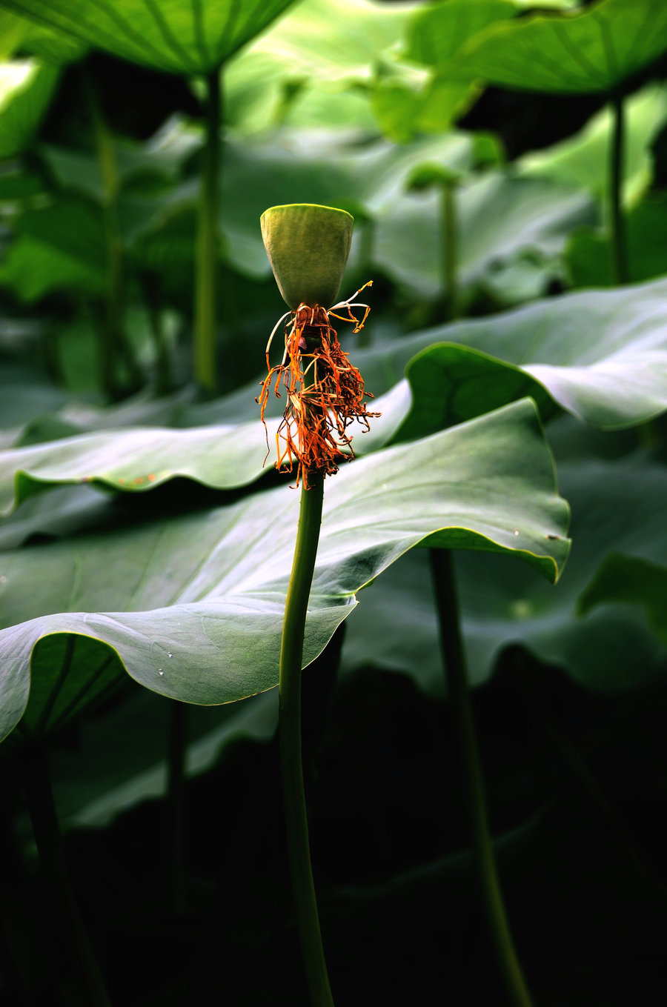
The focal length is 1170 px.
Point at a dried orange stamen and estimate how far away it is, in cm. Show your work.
Location: (316, 392)
Endpoints: (307, 487), (322, 307)
Apparent size = sqrt((322 - 307)^2 + (487 - 307)^2) = 181 px
Physical size: about 8.3 cm
Distance from the camera = focal length * physical size / apparent size = 1170 * 8.3 / 181 = 53.7 cm
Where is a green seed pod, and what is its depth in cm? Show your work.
Location: (307, 251)
Endpoints: (300, 202), (313, 306)
Apparent size = sqrt((313 - 300)^2 + (306 - 202)^2) = 105 px
Physical size: about 4.7 cm
Distance from the camera = focal length * physical size / apparent size = 1170 * 4.7 / 105 = 52.4 cm
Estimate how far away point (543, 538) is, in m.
0.633
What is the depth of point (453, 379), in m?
0.748
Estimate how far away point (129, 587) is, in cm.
73.2
